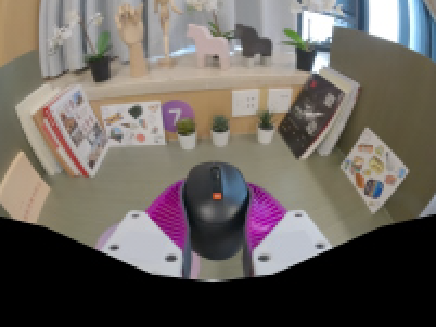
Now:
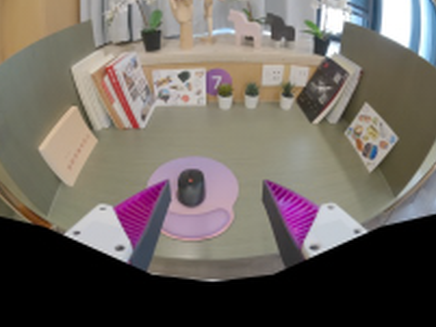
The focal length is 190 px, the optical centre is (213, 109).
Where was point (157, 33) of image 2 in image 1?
[105, 60]
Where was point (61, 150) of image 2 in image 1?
[14, 200]
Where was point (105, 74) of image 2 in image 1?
[44, 116]
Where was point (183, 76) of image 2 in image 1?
[135, 112]
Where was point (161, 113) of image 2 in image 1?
[116, 156]
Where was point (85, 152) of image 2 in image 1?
[38, 202]
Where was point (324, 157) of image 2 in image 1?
[315, 206]
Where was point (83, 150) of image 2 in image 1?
[36, 199]
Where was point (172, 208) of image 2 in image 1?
hidden
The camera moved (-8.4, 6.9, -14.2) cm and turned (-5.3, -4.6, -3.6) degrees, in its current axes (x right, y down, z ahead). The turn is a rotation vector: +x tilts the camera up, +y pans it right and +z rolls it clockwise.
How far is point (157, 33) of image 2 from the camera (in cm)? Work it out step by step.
Match in image 1: (105, 60)
Lens distortion: too large to triangulate
Depth ≈ 70.5 cm
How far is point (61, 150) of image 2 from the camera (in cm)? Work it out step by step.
Match in image 1: (14, 200)
Lens distortion: too large to triangulate
Depth ≈ 40.7 cm
